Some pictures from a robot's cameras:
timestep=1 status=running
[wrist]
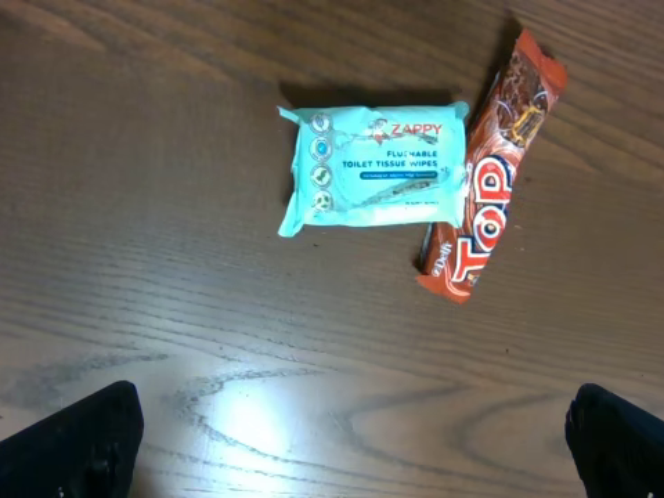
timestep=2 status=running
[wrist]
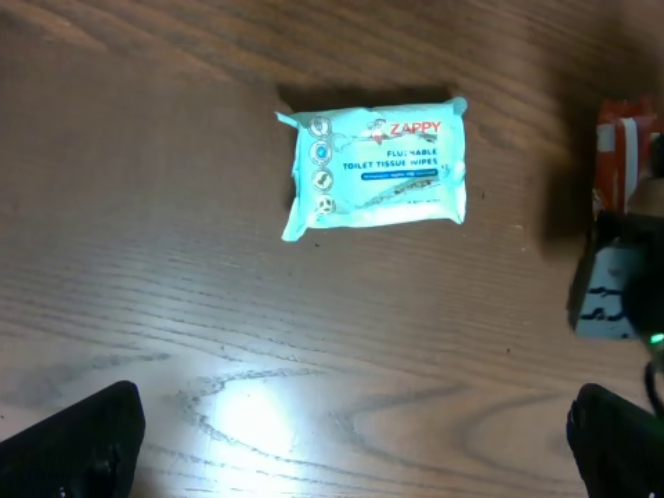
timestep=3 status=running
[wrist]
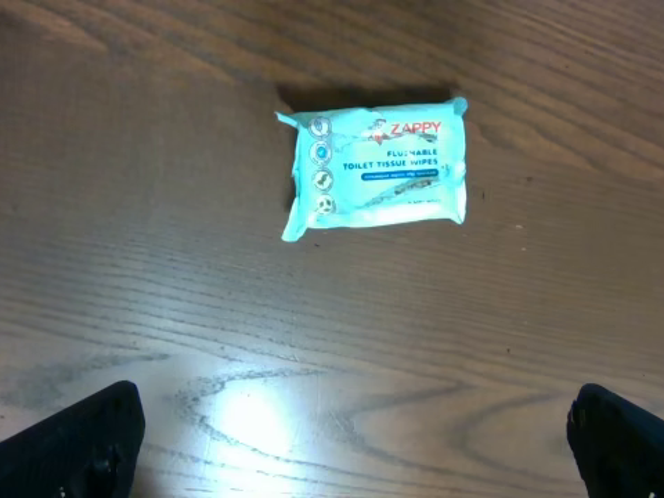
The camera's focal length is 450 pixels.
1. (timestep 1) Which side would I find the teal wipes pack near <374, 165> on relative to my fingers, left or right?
My answer: right.
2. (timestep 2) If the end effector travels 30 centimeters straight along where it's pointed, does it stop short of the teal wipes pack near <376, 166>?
No
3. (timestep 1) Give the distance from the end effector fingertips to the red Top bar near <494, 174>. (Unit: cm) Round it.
24 centimeters in a straight line.
